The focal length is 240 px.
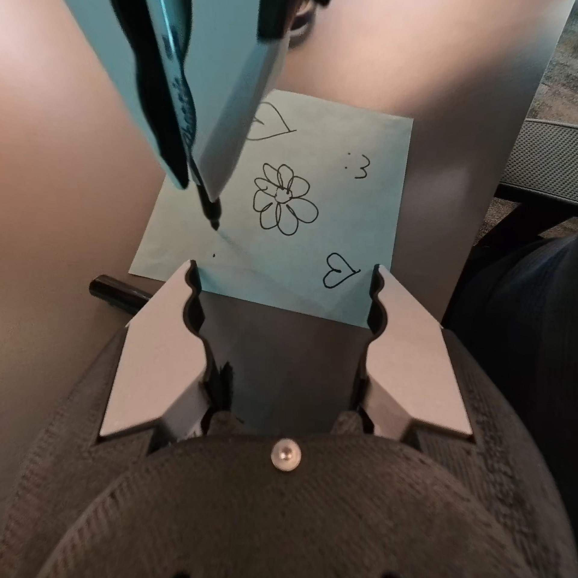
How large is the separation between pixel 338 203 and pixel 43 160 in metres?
0.20

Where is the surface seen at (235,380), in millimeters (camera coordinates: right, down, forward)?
(-30, 52, 137)

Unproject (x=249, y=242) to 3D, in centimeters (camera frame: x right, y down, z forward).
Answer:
(-2.5, -2.9, 15.4)

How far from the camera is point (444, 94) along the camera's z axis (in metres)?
0.18

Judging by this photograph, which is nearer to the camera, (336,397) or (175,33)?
(175,33)

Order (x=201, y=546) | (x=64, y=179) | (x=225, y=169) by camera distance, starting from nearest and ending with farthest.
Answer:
(x=201, y=546), (x=225, y=169), (x=64, y=179)

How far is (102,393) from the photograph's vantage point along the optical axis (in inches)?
2.57

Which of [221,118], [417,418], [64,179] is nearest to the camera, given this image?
[417,418]

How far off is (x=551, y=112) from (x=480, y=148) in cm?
176.2

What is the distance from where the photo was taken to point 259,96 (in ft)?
0.27

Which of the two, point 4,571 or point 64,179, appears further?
point 64,179

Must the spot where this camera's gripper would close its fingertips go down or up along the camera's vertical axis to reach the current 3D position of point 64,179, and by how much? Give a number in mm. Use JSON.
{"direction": "up", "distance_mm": 56}

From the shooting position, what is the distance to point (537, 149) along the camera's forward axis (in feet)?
0.79

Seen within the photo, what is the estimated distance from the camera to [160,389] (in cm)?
6.7

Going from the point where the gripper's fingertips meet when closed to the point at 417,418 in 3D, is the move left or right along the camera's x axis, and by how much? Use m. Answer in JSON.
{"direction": "right", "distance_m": 0.032}

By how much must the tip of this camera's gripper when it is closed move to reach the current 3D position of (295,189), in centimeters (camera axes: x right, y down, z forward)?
(0.4, -5.1, 1.0)

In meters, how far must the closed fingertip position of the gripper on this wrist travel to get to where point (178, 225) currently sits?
0.07

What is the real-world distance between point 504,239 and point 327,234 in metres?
0.35

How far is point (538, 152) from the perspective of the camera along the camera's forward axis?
24.0cm

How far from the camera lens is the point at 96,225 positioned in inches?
5.98

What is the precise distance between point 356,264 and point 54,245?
0.612ft

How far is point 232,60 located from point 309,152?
10.6 centimetres

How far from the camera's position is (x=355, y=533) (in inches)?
1.59

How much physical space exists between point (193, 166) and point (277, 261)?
68 mm

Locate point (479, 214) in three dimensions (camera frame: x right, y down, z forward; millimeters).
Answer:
(127, -50, 162)

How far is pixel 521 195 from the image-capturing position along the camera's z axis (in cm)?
23.9

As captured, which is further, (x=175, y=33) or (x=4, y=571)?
(x=175, y=33)
